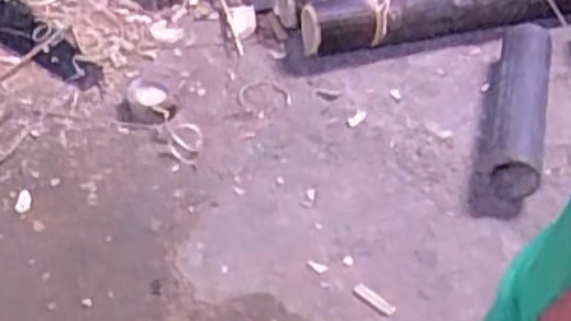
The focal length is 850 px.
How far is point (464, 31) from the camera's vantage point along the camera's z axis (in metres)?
1.135

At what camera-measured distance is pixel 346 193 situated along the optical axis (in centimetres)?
95.8

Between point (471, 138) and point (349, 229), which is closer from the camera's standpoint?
point (349, 229)

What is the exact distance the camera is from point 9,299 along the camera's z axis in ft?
2.820

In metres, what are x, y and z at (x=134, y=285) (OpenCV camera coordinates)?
(-0.155, 0.127, 0.863)

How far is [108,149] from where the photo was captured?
3.304 feet

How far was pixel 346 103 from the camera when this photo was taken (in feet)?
3.480

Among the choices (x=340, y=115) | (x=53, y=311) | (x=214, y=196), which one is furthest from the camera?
(x=340, y=115)

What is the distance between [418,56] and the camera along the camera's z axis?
1.119 meters

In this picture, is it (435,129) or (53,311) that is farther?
(435,129)

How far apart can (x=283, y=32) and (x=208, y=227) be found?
35.7cm

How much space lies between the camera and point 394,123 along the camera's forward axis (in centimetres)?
103.8

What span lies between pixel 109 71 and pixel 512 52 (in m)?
0.512

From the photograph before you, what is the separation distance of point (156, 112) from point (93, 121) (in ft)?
0.260

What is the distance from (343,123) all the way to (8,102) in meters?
0.422

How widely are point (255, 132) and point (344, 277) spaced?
0.780ft

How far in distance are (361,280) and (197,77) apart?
0.372 m

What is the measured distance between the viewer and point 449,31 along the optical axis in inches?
44.44

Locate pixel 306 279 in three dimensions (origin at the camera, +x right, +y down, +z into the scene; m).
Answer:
(0.021, 0.121, 0.869)

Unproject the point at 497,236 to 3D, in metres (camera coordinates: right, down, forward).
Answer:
(0.223, 0.080, 0.906)

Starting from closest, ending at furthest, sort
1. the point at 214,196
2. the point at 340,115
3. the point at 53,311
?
the point at 53,311
the point at 214,196
the point at 340,115

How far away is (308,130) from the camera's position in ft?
3.384

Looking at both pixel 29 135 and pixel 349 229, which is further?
pixel 29 135
